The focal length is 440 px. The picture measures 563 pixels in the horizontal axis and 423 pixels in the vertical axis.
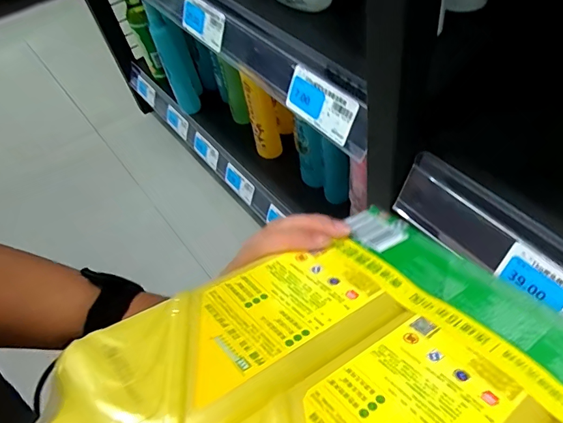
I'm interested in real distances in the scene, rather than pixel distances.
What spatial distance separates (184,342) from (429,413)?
0.111 m

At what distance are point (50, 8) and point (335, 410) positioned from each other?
1663 millimetres

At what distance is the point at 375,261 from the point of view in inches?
9.89

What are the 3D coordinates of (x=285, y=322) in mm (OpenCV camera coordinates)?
(3, 54, 214)

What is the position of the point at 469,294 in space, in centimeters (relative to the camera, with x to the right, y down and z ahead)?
(10.2, 4.5, 22.7)

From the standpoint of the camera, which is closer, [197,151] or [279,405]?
[279,405]

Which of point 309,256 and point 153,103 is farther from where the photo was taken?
point 153,103

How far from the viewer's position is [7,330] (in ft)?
0.997

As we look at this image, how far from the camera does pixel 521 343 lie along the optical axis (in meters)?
0.197

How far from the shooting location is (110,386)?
0.184 m

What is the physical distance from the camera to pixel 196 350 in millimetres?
200

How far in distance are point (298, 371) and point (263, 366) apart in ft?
0.051

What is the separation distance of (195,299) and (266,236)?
60 millimetres

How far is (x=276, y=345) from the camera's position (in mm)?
201

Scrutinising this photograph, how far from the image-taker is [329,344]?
0.663 ft

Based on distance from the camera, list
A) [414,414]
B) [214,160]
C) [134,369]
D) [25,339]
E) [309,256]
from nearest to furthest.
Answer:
[414,414] → [134,369] → [309,256] → [25,339] → [214,160]

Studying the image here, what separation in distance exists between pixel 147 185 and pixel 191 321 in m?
1.173

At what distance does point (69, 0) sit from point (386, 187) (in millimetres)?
1593

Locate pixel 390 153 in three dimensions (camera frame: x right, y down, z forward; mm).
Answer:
(80, -42, 310)

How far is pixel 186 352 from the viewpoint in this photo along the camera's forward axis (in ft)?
0.654

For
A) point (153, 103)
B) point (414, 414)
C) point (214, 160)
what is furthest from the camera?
point (153, 103)

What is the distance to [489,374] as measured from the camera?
0.598ft
